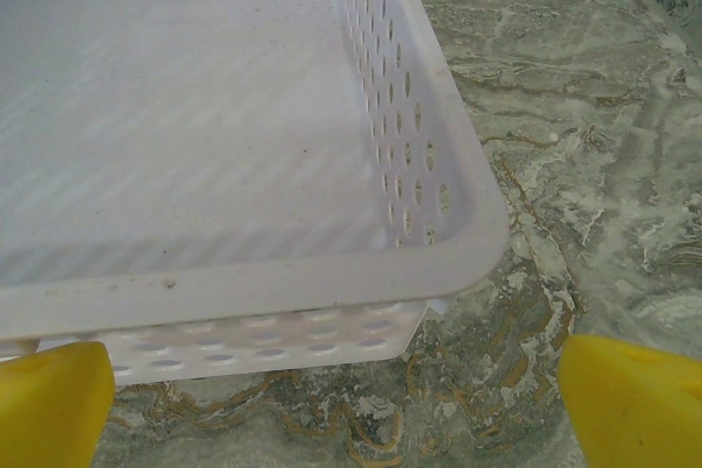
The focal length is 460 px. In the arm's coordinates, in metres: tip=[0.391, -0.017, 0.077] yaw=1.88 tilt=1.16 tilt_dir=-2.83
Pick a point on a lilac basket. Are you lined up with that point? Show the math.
Lilac basket: at (248, 288)
Spot straight below the gripper: (335, 434)
Offset right in the image ≈ -0.016 m
Offset up in the image ≈ 0.008 m
Image right, in the arm's axes = (cos(yaw), sin(yaw)) = (cos(1.88), sin(1.88)) = (-0.304, 0.953)
Image up, in the arm's axes = (-sin(yaw), cos(yaw)) = (-0.953, -0.304)
Move = offset right × image right + offset up × image up = -0.016 × (-0.304, 0.953) + 0.008 × (-0.953, -0.304) = (-0.003, -0.018) m
New position = tip + move = (0.391, -0.017) + (-0.003, -0.018) = (0.388, -0.035) m
Length of the move = √((-0.003)² + (-0.018)²) = 0.018 m
Lined up (within 0.02 m)? 0.018 < 0.02, so yes
